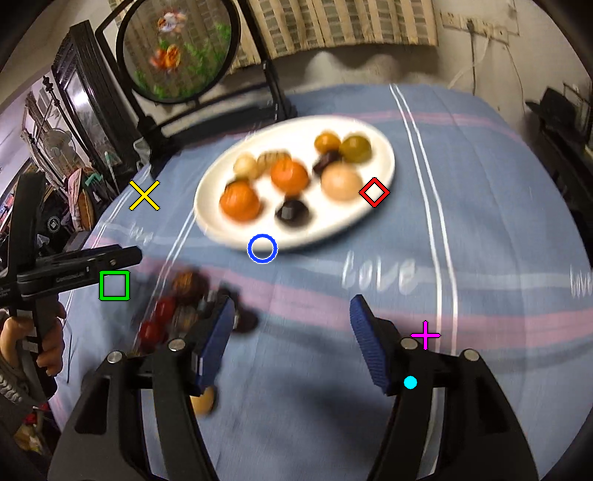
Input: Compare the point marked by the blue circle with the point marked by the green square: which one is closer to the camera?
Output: The point marked by the blue circle
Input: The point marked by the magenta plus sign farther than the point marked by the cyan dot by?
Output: Roughly 8.3 centimetres
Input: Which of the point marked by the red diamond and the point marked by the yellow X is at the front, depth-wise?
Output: The point marked by the red diamond
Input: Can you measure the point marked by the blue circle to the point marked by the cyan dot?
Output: Roughly 16.0 centimetres
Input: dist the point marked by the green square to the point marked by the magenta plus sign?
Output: Roughly 40.4 centimetres
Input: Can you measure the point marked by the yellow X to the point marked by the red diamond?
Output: Roughly 46.4 centimetres
